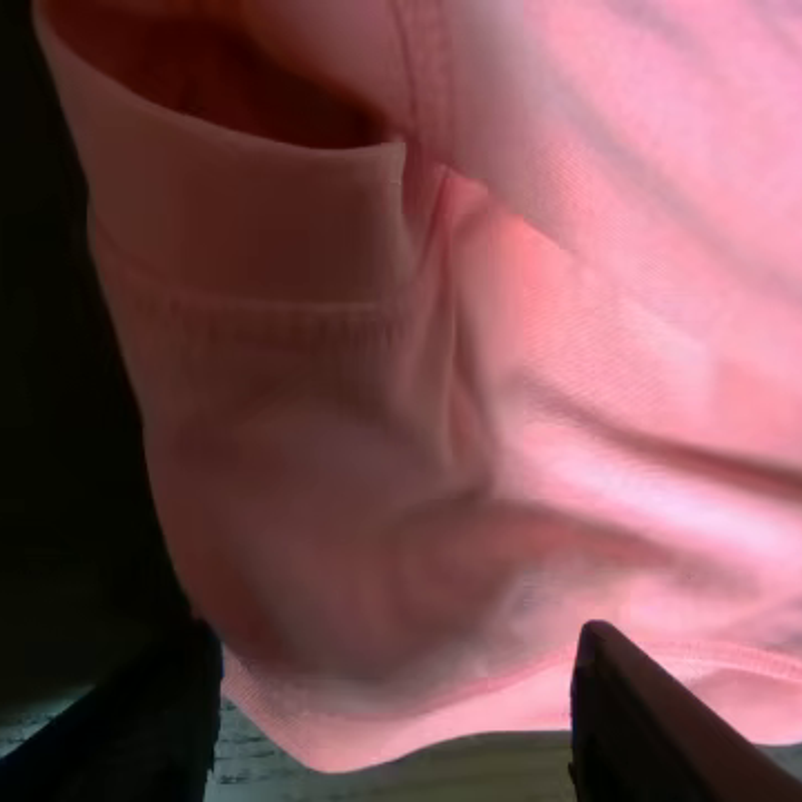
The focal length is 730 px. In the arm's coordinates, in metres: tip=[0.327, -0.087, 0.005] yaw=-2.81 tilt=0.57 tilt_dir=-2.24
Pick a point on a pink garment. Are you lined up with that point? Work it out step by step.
Pink garment: at (344, 292)
Spot straight below the gripper: (347, 625)
Offset right in the image ≈ -0.003 m
Offset up in the image ≈ 0.047 m
Image right, in the arm's axes = (cos(yaw), sin(yaw)) = (cos(-2.81), sin(-2.81)) = (-0.946, -0.326)
Image up, in the arm's axes = (-sin(yaw), cos(yaw)) = (0.326, -0.946)
Move = offset right * image right + offset up * image up = -0.003 * (-0.946, -0.326) + 0.047 * (0.326, -0.946) = (0.018, -0.043) m
Goal = tip + move = (0.327, -0.087) + (0.018, -0.043) = (0.345, -0.130) m
Distance to move = sqrt(0.018^2 + (-0.043)^2) = 0.047 m
Lined up (within 0.02 m)? 0.047 >= 0.02, so no
